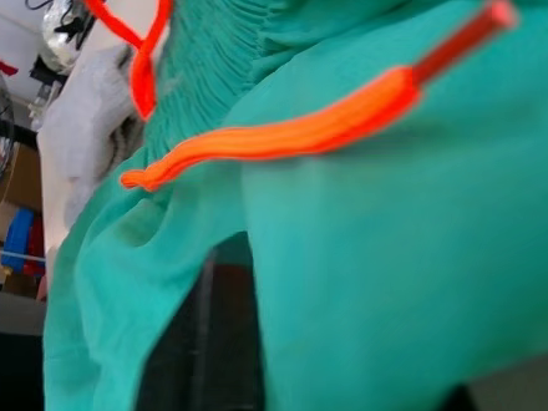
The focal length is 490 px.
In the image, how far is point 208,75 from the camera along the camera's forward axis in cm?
13.4

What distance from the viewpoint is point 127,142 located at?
322mm

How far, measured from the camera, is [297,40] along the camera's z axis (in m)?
0.10

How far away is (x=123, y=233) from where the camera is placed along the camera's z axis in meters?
0.14

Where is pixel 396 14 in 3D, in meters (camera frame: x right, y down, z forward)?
(0.021, -0.033, 0.084)

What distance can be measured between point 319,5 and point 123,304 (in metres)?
0.08

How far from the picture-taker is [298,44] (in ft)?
0.34

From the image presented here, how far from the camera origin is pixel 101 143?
326mm

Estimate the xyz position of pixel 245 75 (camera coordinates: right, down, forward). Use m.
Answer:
(-0.007, -0.033, 0.123)

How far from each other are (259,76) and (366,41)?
0.136ft

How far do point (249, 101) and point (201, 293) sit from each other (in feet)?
0.16

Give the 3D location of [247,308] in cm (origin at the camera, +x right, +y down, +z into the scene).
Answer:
(-0.4, 1.4, 6.5)

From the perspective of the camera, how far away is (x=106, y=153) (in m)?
0.33

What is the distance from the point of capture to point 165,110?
0.503 ft

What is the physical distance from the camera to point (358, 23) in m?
0.09
